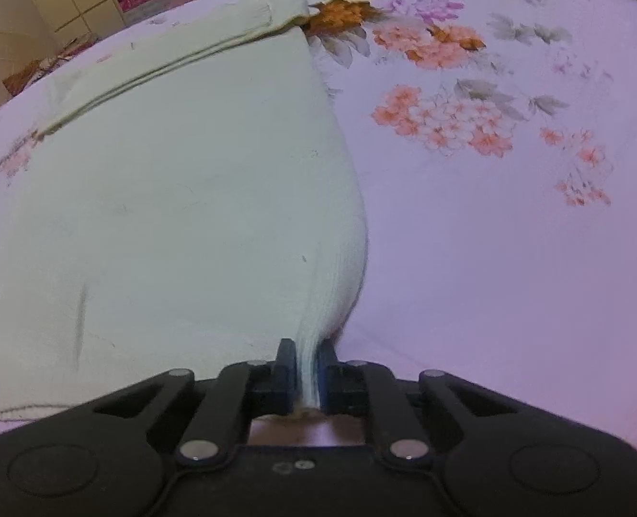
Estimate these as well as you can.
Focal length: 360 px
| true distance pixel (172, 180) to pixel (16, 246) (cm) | 19.5 |
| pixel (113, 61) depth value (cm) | 43.4 |
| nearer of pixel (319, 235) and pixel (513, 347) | pixel (513, 347) |
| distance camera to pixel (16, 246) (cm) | 25.8 |
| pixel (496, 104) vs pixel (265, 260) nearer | pixel (265, 260) |
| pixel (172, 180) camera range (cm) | 24.5 |
